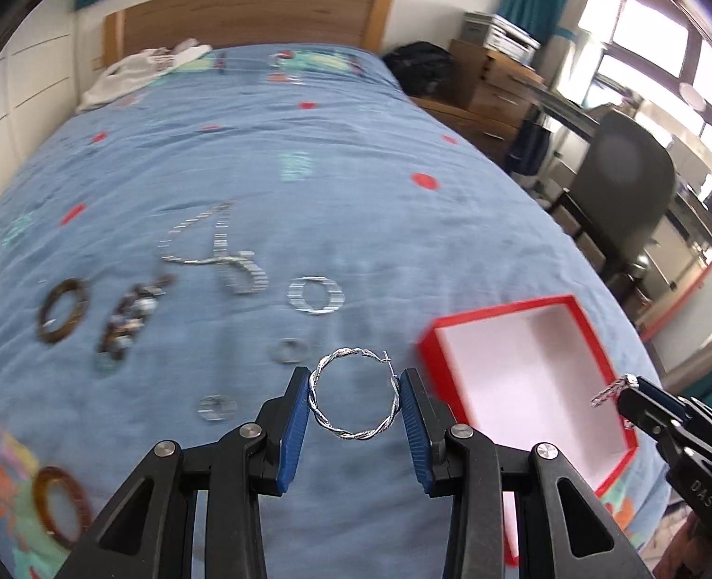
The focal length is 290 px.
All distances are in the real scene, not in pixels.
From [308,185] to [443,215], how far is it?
0.19 m

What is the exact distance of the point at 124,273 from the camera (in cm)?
22.4

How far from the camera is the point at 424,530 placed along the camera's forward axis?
14.7 cm

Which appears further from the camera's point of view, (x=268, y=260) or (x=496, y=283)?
(x=496, y=283)

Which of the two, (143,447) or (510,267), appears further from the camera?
(510,267)

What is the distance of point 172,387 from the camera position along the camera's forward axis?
17.8cm

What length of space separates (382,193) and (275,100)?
18.83 inches

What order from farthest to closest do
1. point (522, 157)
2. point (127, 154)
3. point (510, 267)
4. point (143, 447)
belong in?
point (522, 157) → point (127, 154) → point (510, 267) → point (143, 447)

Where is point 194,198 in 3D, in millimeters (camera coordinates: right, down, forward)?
(-201, -115, 310)

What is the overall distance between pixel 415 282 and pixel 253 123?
1.519ft

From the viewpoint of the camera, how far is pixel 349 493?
0.522 feet

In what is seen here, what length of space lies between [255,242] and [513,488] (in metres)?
0.28

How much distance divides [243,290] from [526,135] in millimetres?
1707

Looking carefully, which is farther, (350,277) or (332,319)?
(350,277)

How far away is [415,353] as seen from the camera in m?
0.23

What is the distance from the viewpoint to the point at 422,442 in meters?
0.08

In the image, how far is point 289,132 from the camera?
18.69 inches

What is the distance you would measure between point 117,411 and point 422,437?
0.735 feet

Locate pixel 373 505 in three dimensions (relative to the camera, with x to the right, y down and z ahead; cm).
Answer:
(1.2, 14.4, 15.6)

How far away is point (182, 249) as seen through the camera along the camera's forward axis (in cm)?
25.6

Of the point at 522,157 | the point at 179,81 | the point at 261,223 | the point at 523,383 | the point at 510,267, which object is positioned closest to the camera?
the point at 523,383

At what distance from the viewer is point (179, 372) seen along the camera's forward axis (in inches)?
7.35

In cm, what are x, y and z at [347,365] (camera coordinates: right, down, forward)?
(-0.7, 5.8, 21.6)
